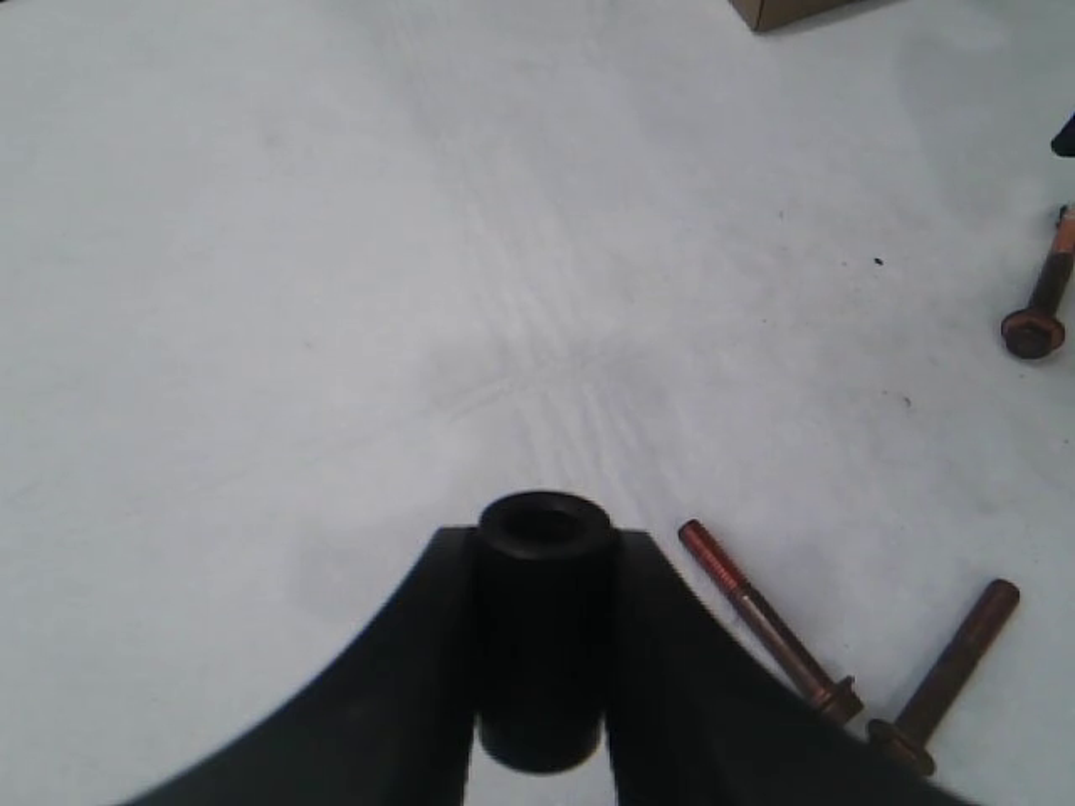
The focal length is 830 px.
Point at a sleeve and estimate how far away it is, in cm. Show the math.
Position in the image: (541, 674)
Edge pixels: (529, 773), (553, 492)
Size in the image = √((553 − 529)² + (773 − 492)²) = 282 px
Physical size ≈ 3.8 cm
Distance = focal length × physical size / size in the image = 830 × 3.8 / 282 = 11.2 cm
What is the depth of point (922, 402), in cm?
30.3
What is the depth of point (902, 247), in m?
0.335
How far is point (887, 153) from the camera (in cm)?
35.8
